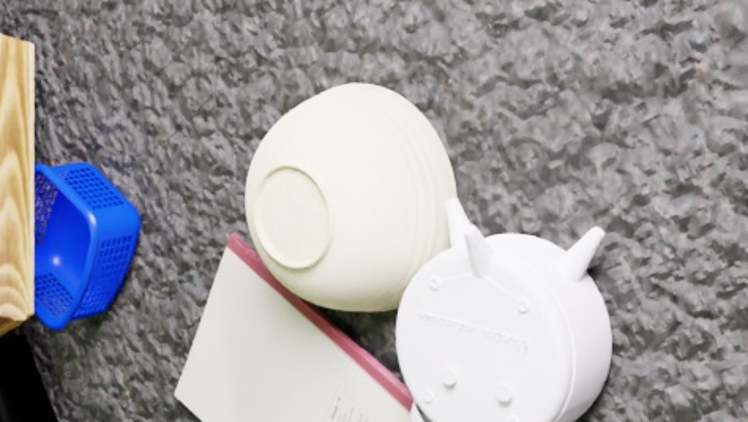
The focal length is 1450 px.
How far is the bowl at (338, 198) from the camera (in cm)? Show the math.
Edges: (350, 83), (350, 312)
Real size: about 14.7 cm
Size in the image = 312 - 83 = 229 px
Distance = focal length * real size / size in the image = 1450 * 14.7 / 229 = 93.1 cm
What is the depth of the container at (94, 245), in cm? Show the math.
Edges: (62, 164), (62, 328)
Real size: about 12.7 cm
Size in the image = 328 - 164 = 164 px
Distance = focal length * real size / size in the image = 1450 * 12.7 / 164 = 112.3 cm
